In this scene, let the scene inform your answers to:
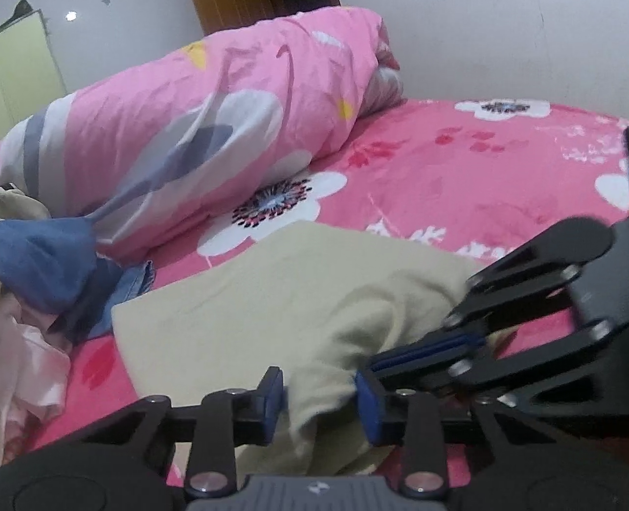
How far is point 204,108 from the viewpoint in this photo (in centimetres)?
48.1

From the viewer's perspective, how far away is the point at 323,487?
2.07 inches

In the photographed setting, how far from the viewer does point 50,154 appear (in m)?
0.417

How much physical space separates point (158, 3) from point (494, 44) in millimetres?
2495

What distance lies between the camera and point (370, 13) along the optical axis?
96.3cm

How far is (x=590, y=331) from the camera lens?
0.103 m

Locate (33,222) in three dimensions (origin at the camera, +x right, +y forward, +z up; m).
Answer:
(-0.364, 0.371, 0.053)

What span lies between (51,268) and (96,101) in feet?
0.843

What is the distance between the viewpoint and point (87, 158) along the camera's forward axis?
44.0cm

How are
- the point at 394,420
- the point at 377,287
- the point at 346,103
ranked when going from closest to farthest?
the point at 394,420, the point at 377,287, the point at 346,103

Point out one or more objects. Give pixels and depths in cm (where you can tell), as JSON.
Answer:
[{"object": "rolled pink quilt", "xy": [216, 131], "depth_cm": 49.6}, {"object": "beige garment", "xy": [265, 298]}, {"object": "bed", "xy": [485, 170], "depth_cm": 46.4}]

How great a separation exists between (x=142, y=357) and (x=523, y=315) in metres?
0.231

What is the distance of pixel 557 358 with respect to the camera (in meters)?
0.103

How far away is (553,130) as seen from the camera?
0.557m

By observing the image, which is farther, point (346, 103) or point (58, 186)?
point (346, 103)

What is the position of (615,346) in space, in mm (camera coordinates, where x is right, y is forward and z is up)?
(106, 92, -29)

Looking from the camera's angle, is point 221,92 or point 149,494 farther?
point 221,92

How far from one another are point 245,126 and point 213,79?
10.8cm
